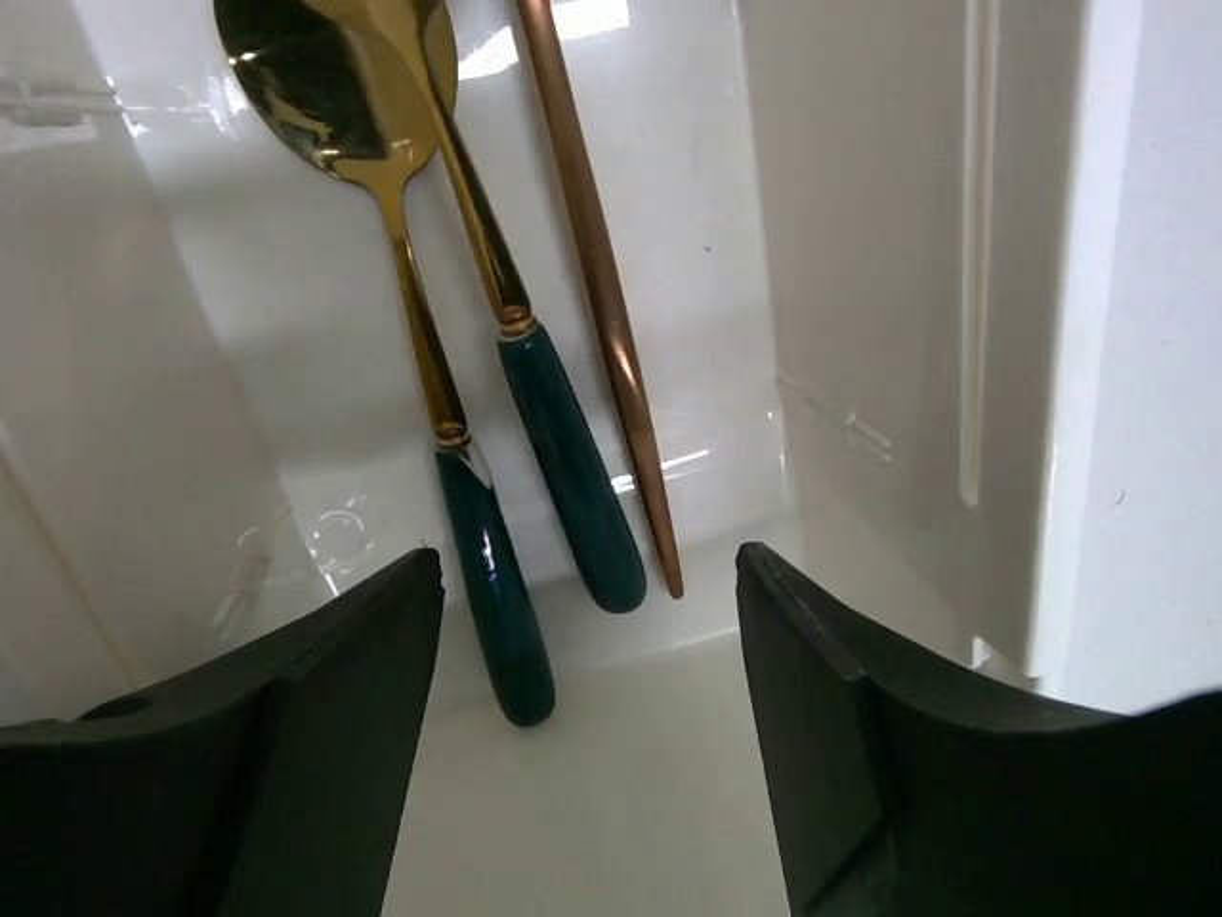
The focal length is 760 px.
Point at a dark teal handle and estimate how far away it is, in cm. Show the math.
Location: (600, 539)
Edges: (546, 482), (603, 460)
Span in the image = sqrt((603 - 546)^2 + (482 - 460)^2) = 61 px
Actual span: about 1.4 cm
Depth = focal length * actual span / span in the image = 760 * 1.4 / 61 = 17.4 cm
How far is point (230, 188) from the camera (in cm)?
14.4
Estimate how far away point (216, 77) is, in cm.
13.6
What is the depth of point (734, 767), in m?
0.191
